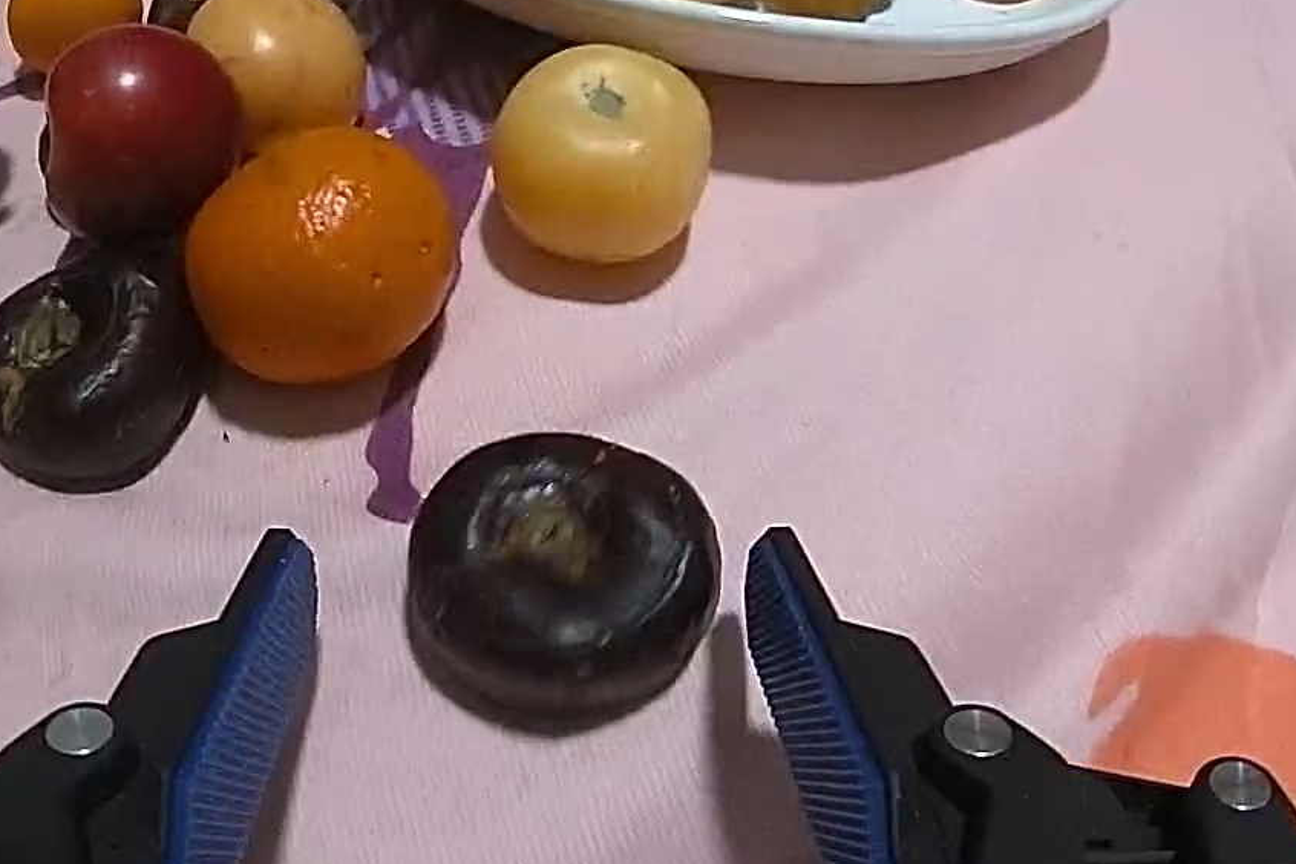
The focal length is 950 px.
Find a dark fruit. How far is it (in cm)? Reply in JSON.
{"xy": [561, 593], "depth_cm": 11.7}
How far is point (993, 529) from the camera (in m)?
0.14
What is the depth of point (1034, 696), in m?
0.11
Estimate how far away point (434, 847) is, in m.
0.11
